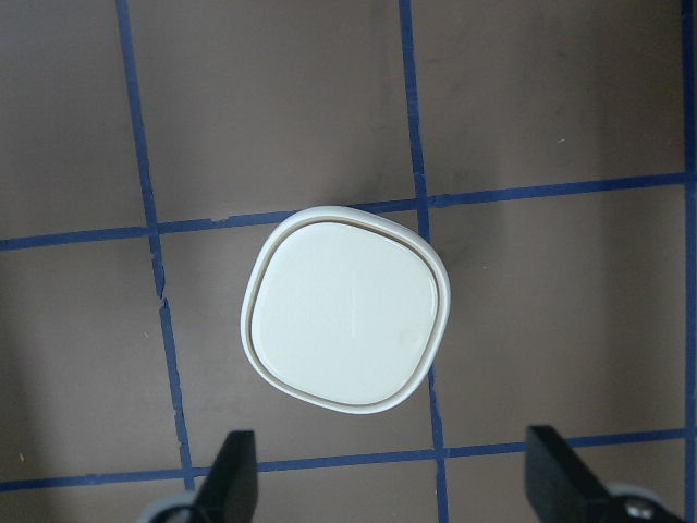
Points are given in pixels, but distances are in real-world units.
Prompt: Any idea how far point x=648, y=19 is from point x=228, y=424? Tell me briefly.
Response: 522 mm

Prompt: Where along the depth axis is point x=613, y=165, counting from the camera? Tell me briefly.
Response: The depth is 442 mm.

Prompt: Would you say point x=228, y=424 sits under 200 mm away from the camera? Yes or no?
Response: No.

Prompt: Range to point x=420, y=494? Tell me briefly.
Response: 491 mm.

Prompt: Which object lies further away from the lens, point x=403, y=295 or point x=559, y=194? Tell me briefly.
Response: Point x=559, y=194 is deeper.

